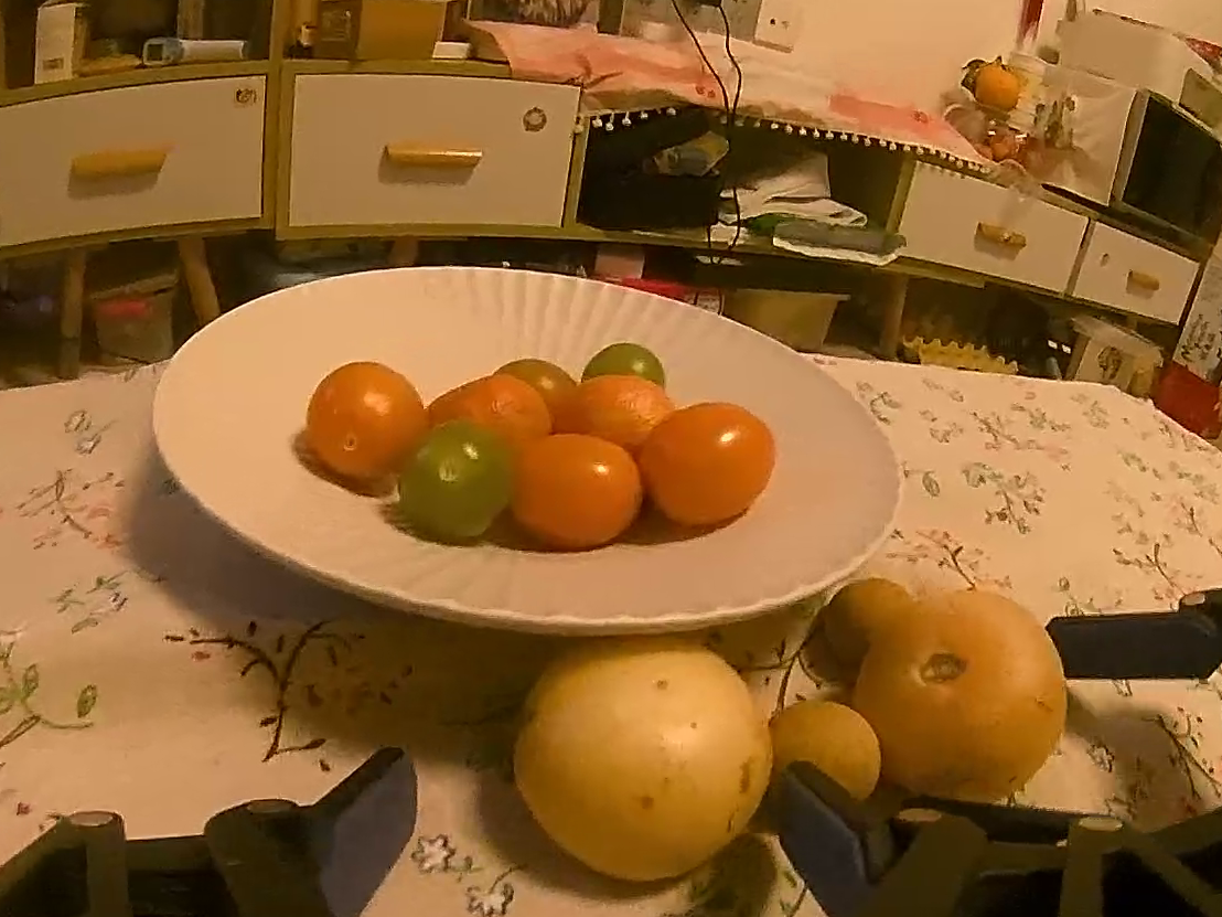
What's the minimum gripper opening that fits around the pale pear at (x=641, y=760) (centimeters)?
Close to 4.9 centimeters.
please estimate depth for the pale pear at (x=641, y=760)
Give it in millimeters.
Approximately 141 millimeters.
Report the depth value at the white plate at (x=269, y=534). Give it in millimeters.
That's 155 millimeters.
